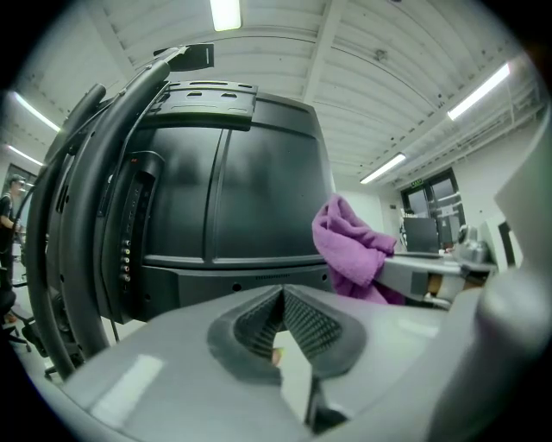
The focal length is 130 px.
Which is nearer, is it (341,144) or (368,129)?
(368,129)

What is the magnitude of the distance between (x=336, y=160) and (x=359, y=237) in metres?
3.06

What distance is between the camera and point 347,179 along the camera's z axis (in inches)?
121.58

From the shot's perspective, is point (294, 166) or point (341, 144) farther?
point (341, 144)

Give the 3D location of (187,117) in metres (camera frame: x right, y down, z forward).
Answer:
(-0.150, -0.171, 0.154)

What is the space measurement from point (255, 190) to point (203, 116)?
16.1 cm

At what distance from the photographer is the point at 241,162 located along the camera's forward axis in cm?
25.1

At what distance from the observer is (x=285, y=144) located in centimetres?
29.5

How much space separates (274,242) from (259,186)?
113 millimetres

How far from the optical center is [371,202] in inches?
121.93

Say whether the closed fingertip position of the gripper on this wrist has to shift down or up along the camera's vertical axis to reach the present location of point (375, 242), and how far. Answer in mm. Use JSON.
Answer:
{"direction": "up", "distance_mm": 31}

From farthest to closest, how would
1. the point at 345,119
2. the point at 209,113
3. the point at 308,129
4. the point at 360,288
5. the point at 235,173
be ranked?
the point at 345,119 > the point at 308,129 > the point at 235,173 > the point at 209,113 > the point at 360,288

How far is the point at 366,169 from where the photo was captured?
283.9 cm

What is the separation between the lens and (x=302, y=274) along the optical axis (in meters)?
0.21

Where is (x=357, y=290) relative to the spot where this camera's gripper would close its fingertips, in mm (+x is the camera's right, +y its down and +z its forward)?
(76, 20, 7)

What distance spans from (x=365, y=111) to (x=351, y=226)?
232.0 cm

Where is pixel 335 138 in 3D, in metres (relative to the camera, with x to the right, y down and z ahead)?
(0.995, -1.470, 1.973)

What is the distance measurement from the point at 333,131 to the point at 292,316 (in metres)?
2.50

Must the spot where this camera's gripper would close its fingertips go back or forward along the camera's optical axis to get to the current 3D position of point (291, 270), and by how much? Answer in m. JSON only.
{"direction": "forward", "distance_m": 0.101}

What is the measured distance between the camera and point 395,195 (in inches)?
131.05

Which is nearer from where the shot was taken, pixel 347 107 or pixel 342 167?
pixel 347 107

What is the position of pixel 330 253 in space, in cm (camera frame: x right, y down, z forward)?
(5.6, 3.4, 13.2)

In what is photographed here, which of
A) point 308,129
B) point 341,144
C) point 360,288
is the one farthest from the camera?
point 341,144

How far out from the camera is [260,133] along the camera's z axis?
0.28 m

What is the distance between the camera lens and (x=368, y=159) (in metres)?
2.45

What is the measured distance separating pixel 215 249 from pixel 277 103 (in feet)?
1.51

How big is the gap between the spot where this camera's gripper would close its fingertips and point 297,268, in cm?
11.9
